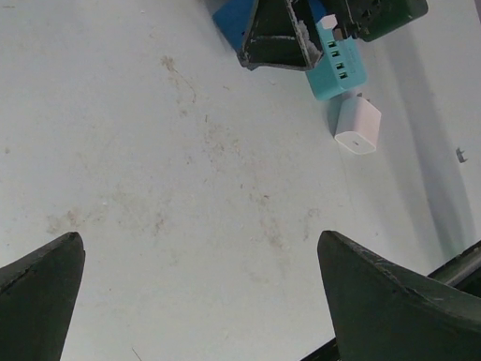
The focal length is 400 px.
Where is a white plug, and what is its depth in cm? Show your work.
Pixel: (359, 114)
Edge pixels: (353, 151), (362, 98)
Span in pixels = √((362 − 353)² + (151 − 98)²) = 54 px
True span ≈ 5.4 cm
Depth = focal length × true span ÷ span in pixels = 400 × 5.4 ÷ 54 = 40.0 cm
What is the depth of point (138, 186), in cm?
28.8
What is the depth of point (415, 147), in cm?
49.2
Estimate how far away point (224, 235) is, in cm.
32.1
